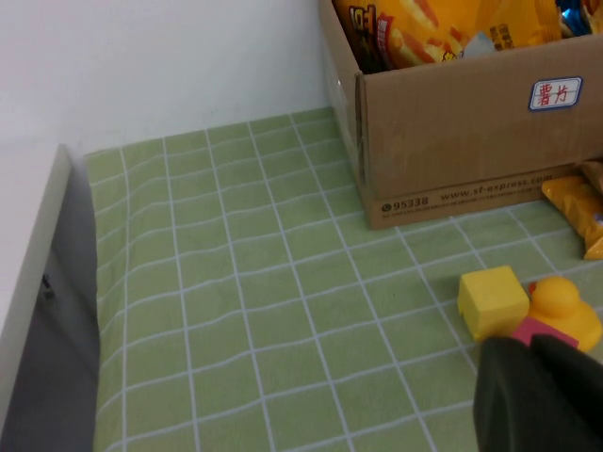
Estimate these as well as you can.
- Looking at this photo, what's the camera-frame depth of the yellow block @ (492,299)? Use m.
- Approximately 0.405 meters.
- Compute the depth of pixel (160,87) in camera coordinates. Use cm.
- Depth: 65.3 centimeters.
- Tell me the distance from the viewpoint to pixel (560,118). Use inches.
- 18.0 inches, roughly.
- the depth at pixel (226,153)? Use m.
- Somewhere near 0.661 meters.
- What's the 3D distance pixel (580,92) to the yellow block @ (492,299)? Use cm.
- Looks like 17.9 centimeters.
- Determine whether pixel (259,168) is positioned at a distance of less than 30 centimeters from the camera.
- No.
